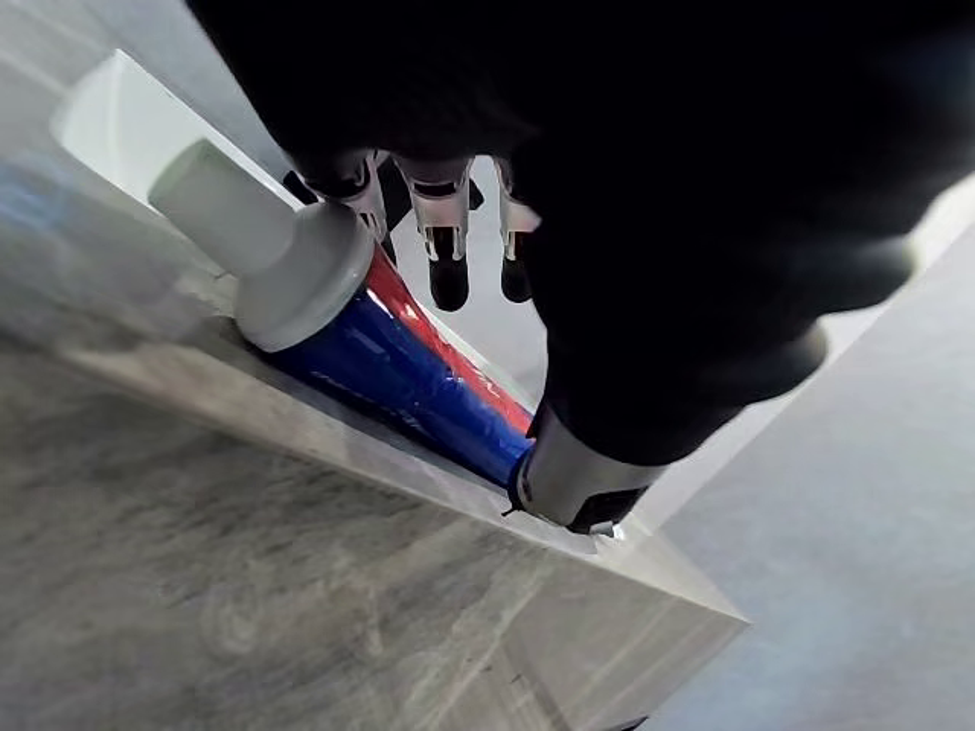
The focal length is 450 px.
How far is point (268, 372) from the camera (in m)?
0.09
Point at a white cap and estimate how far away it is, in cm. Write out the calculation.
Location: (210, 198)
Opposite edges: (196, 243), (252, 178)
Size in pixels = sqrt((252 - 196)^2 + (243 - 178)^2) = 86 px
True size ≈ 1.7 cm
Distance = focal length * true size / size in pixels = 450 * 1.7 / 86 = 8.9 cm
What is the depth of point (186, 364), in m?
0.07
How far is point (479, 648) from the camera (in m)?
0.14
